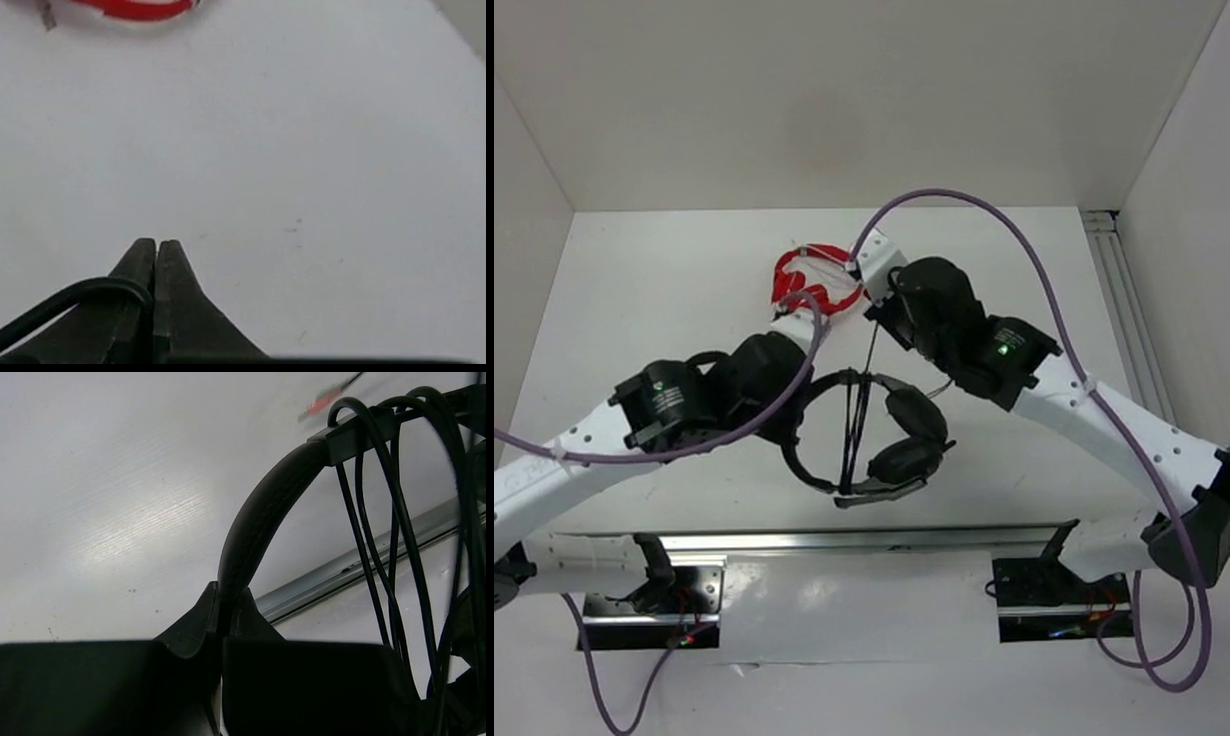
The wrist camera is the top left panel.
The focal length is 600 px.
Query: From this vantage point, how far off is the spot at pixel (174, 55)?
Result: approx. 469 millimeters
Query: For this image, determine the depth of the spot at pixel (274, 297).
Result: approx. 479 millimeters
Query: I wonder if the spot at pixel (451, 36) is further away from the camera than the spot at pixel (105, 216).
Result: yes
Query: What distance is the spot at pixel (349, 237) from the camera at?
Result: approx. 525 millimeters
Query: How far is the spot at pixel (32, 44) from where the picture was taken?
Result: approx. 414 millimeters
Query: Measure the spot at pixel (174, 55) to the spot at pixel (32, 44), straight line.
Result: approx. 111 millimeters
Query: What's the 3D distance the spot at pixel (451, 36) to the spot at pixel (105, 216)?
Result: approx. 409 millimeters
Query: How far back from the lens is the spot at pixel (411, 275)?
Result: approx. 553 millimeters
